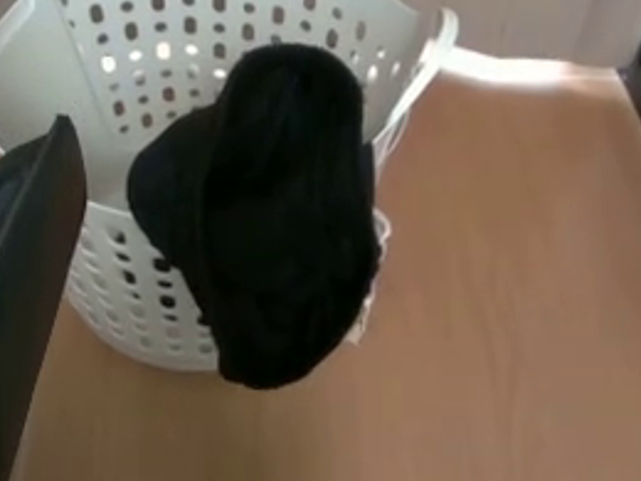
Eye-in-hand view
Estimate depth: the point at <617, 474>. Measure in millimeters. 874
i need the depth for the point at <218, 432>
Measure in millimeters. 851
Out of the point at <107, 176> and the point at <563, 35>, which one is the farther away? point at <563, 35>
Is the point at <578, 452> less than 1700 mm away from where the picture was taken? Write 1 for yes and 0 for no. 1
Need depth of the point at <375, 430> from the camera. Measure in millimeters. 872
